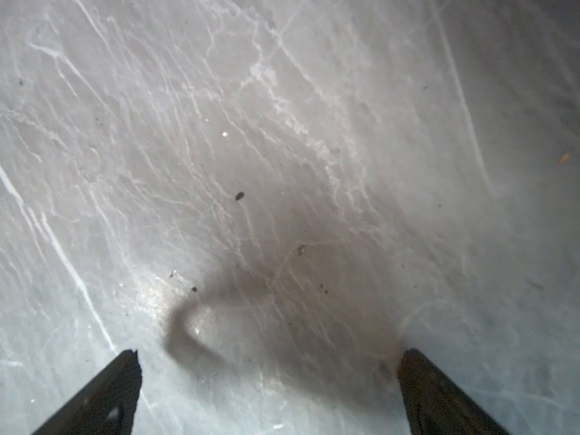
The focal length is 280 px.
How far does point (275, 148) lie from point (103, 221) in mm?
72

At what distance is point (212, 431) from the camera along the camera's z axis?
11.0 centimetres

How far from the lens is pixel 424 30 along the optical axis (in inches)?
3.62

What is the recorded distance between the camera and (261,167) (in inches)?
3.91

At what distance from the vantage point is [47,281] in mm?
109

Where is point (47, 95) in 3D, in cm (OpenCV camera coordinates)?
(-9.6, -4.5, 10.2)

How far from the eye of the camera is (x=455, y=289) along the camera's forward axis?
9.9cm

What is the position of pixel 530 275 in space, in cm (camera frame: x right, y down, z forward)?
(7.8, 1.8, 9.7)

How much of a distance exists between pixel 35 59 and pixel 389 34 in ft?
0.437

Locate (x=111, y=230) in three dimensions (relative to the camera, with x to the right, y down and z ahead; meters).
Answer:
(-0.070, 0.005, 0.105)

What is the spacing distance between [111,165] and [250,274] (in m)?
0.067

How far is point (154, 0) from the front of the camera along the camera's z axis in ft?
0.316

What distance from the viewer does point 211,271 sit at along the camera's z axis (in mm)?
104

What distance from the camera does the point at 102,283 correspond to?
0.108 meters

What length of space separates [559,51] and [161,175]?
5.38 inches

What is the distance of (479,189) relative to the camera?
0.096 m

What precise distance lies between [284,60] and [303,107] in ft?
0.054

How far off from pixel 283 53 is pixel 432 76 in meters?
0.050
